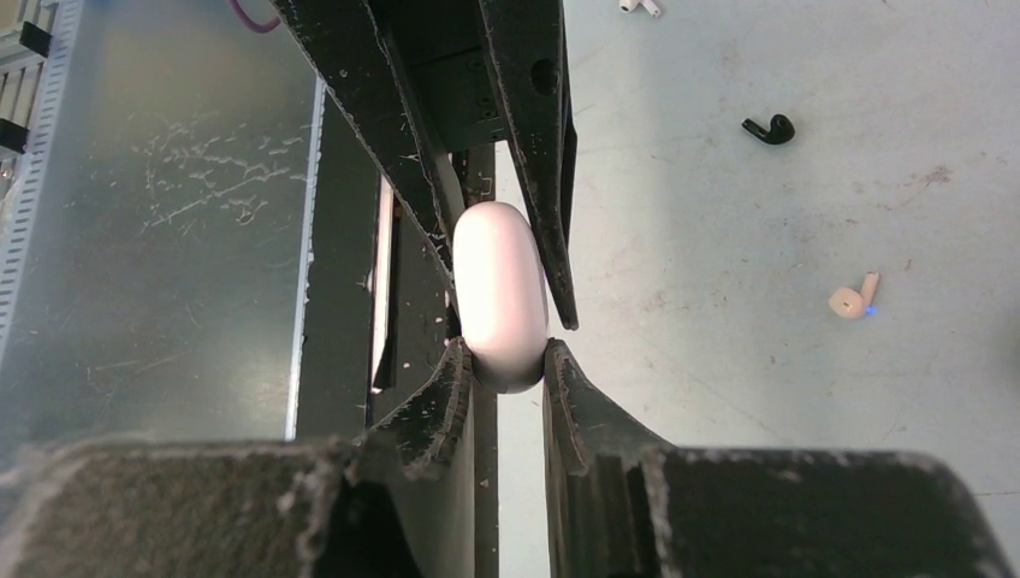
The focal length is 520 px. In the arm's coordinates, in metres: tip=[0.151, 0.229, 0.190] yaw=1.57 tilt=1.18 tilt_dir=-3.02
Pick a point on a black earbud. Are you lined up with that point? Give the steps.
Black earbud: at (780, 130)
Where the gripper would land if lowered vertically: (511, 351)
Gap right in the image ≈ 0.120 m
Gap up in the image ≈ 0.156 m
Image right, in the arm's axes = (cos(yaw), sin(yaw)) = (cos(1.57), sin(1.57)) = (0.001, 1.000)
Image up, in the arm's axes = (-sin(yaw), cos(yaw)) = (-1.000, 0.001)
Move = gap right × image right + gap up × image up = 0.120 × (0.001, 1.000) + 0.156 × (-1.000, 0.001) = (-0.156, 0.120) m
Target = tip + move = (0.151, 0.229) + (-0.156, 0.120) = (-0.005, 0.349) m
Length of the move = √((-0.156)² + 0.120²) = 0.197 m
Lined up (within 0.02 m)? 0.197 ≥ 0.02, so no
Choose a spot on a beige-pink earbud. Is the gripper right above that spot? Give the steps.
Beige-pink earbud: at (852, 300)
Where the gripper would land if lowered vertically: (511, 351)
Gap right in the image ≈ 0.141 m
Gap up in the image ≈ 0.047 m
Image right, in the arm's axes = (cos(yaw), sin(yaw)) = (cos(1.57), sin(1.57)) = (0.001, 1.000)
Image up, in the arm's axes = (-sin(yaw), cos(yaw)) = (-1.000, 0.001)
Move = gap right × image right + gap up × image up = 0.141 × (0.001, 1.000) + 0.047 × (-1.000, 0.001) = (-0.047, 0.141) m
Target = tip + move = (0.151, 0.229) + (-0.047, 0.141) = (0.104, 0.370) m
Length of the move = √((-0.047)² + 0.141²) = 0.149 m
Lined up (within 0.02 m)? 0.149 ≥ 0.02, so no
